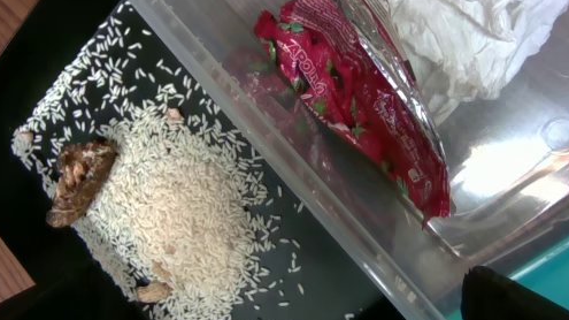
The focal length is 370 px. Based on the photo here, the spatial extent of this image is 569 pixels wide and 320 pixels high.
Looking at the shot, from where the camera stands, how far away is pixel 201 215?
24.1 cm

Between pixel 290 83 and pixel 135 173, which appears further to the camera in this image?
pixel 135 173

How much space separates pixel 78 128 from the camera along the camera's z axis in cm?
26.0

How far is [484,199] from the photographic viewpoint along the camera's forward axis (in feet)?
0.648

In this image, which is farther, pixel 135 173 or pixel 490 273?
pixel 135 173

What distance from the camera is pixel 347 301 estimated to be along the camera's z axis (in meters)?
0.228

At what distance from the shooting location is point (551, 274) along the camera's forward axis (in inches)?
7.68

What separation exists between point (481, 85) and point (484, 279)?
115 millimetres

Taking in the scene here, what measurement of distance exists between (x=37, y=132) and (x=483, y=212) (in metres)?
0.299

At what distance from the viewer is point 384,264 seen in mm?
119

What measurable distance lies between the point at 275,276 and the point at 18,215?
0.178 metres

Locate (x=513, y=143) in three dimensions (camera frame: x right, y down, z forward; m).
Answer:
(0.119, -0.009, 0.192)

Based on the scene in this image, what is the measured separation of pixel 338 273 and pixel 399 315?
41 mm

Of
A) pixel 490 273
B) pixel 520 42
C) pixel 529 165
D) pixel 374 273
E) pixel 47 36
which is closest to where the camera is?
pixel 490 273

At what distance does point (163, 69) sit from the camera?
0.239 meters

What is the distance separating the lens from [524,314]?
73 mm

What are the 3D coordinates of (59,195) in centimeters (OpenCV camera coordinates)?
(-14.6, 2.3, 24.2)

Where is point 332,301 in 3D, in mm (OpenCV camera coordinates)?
(29, 86, 230)

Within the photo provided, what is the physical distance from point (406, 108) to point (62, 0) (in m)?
0.206

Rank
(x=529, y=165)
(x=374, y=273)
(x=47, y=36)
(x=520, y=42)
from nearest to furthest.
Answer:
(x=374, y=273) → (x=520, y=42) → (x=529, y=165) → (x=47, y=36)

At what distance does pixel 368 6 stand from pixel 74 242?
25.2 centimetres

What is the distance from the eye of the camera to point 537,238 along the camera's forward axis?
0.187 metres

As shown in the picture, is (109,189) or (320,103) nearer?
(320,103)
